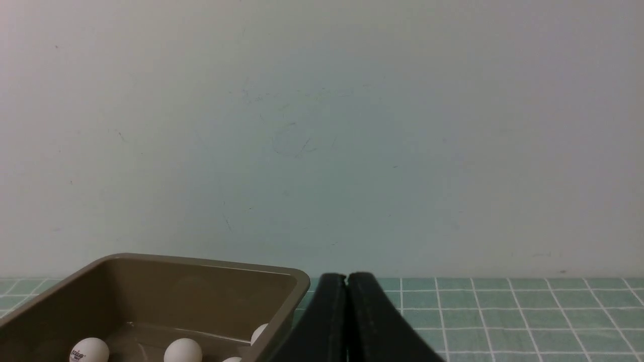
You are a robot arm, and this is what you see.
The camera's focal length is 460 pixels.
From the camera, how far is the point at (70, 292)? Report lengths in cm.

About 54.9 cm.

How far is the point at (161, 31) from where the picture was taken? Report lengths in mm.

Its depth is about 559 mm.

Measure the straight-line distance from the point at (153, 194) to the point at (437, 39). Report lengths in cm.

Just about 44.0 cm.

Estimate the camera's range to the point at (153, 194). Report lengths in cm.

65.9 cm, roughly.

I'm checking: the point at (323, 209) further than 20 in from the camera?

yep

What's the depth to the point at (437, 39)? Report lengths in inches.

Somewhere near 20.6 in.

